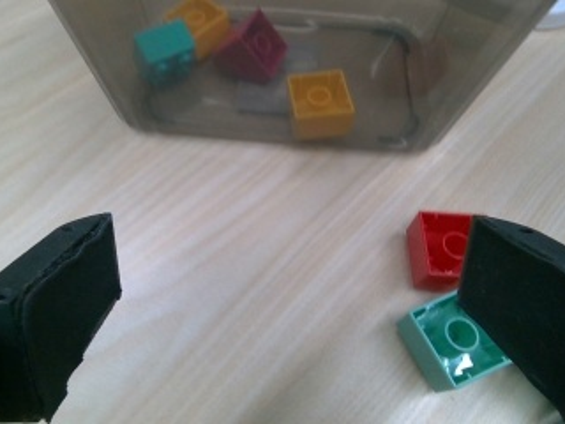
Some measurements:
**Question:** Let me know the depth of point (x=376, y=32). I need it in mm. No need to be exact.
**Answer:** The camera is 154 millimeters from point (x=376, y=32).

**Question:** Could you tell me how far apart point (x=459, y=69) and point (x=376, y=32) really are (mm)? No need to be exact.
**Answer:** 44 millimeters or so.

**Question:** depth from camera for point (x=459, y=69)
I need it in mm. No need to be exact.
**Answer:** I'd estimate 172 millimeters.

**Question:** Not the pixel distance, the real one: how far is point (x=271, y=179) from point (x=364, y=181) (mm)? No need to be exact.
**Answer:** Approximately 53 millimeters.

